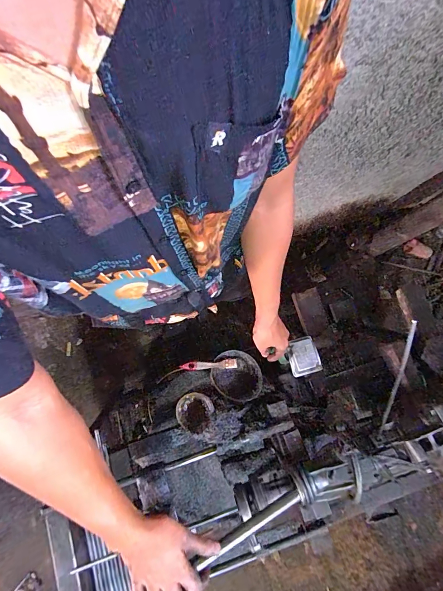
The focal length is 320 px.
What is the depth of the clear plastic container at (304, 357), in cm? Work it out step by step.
Edge pixels: (297, 339), (309, 375)
Real span across the view ≈ 9.2 cm
Apparent span = sqrt((309 - 297)^2 + (375 - 339)^2) = 38 px
Depth = focal length * real span / apparent span = 320 * 9.2 / 38 = 77.5 cm
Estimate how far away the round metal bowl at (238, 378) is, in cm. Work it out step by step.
Edge pixels: (237, 350), (237, 403)
Real span across the view ≈ 12.8 cm
Apparent span = 403 - 350 = 53 px
Depth = focal length * real span / apparent span = 320 * 12.8 / 53 = 77.3 cm
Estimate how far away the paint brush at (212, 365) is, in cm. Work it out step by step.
Edge pixels: (179, 368), (237, 363)
Real span across the view ≈ 14.0 cm
Apparent span = sqrt((237 - 179)^2 + (368 - 363)^2) = 58 px
Depth = focal length * real span / apparent span = 320 * 14.0 / 58 = 77.2 cm
